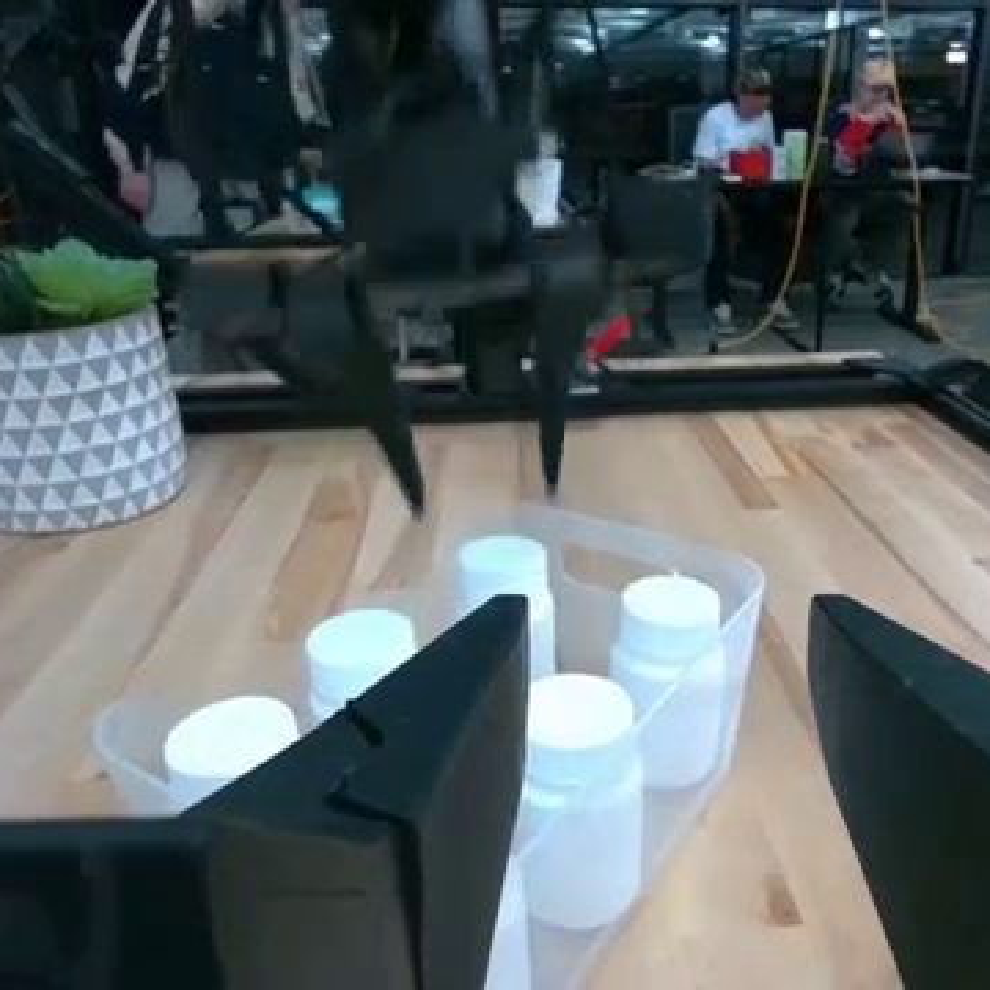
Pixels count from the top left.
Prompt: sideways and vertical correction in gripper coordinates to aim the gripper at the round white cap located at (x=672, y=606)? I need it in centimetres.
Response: right: 1.3 centimetres, down: 9.3 centimetres

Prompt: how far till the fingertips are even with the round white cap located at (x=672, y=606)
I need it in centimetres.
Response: 18.9 centimetres

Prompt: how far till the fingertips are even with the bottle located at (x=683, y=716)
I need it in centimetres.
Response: 14.7 centimetres

